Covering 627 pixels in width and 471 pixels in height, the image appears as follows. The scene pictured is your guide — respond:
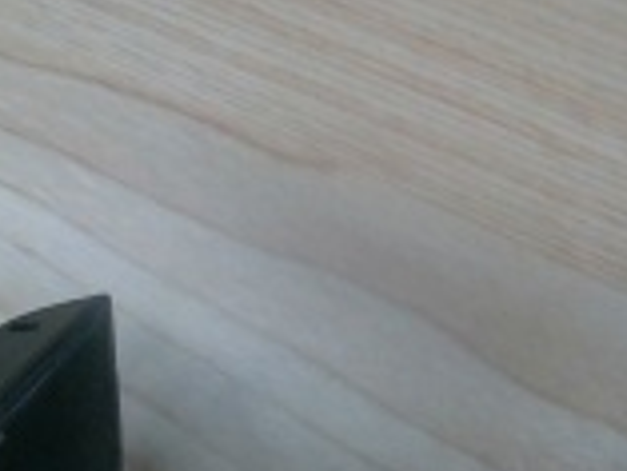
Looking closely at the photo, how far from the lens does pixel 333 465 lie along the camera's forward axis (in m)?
0.104

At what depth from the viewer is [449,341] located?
112 millimetres

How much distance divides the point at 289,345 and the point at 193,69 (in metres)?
0.050

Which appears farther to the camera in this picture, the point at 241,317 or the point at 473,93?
the point at 473,93

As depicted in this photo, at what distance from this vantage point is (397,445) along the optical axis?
105mm

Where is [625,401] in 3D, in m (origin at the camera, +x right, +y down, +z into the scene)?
(0.040, 0.021, 0.107)

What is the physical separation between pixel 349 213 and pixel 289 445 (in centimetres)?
3.5

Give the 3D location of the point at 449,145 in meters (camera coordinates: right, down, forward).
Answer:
(0.020, -0.013, 0.130)

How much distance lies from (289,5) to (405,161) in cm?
3.7

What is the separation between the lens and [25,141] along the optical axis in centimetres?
13.2

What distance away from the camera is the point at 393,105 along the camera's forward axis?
13.5cm

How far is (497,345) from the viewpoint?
0.367 feet

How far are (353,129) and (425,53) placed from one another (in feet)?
0.064

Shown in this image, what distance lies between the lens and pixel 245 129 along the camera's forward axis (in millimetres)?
133

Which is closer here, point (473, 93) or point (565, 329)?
point (565, 329)

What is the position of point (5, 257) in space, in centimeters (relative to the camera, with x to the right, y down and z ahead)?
(-4.2, 0.3, 12.1)

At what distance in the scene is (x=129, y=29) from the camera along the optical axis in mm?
144

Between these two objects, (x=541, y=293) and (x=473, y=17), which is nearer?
(x=541, y=293)

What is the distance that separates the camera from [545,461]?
0.103 metres
